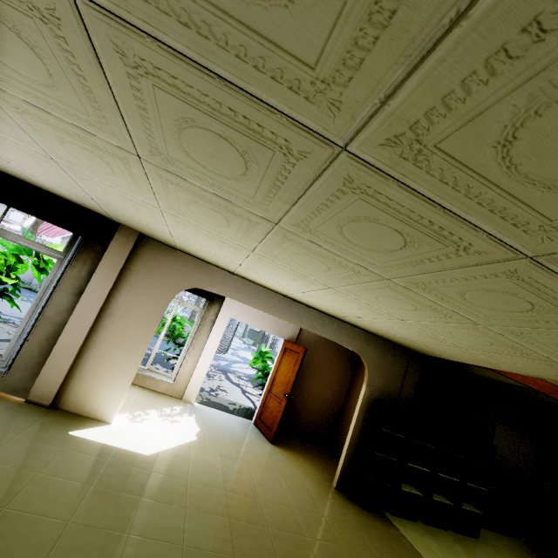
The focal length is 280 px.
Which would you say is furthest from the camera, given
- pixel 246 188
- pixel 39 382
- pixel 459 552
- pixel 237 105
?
pixel 459 552

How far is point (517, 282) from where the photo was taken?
5.01ft

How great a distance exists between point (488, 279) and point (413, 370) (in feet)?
15.1

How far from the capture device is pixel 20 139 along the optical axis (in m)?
2.36

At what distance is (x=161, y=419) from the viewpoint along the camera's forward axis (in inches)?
195

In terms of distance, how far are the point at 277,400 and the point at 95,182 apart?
5.40 meters

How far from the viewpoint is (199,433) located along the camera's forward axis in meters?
4.98

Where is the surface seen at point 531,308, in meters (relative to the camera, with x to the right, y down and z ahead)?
(1.59, 0.18, 1.76)

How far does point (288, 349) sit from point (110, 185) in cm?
521

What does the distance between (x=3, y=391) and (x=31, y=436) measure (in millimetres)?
1162

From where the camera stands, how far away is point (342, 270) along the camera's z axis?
97.0 inches

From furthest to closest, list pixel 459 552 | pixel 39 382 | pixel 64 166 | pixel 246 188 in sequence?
pixel 459 552, pixel 39 382, pixel 64 166, pixel 246 188

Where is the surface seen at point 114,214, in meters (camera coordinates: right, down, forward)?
(-2.27, -0.90, 3.85)

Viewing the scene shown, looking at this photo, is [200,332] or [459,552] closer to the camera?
[459,552]

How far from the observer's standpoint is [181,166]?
172 cm

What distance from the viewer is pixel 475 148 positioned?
86 cm

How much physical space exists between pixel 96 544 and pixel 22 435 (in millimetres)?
1740

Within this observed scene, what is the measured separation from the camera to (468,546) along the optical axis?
4766 millimetres

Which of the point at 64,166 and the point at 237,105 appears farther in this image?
the point at 64,166

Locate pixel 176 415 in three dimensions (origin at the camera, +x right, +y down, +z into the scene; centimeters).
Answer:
(-197, 263, 537)

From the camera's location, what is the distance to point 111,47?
3.36 ft

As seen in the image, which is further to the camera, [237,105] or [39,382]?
[39,382]

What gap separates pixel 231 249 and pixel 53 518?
286 centimetres
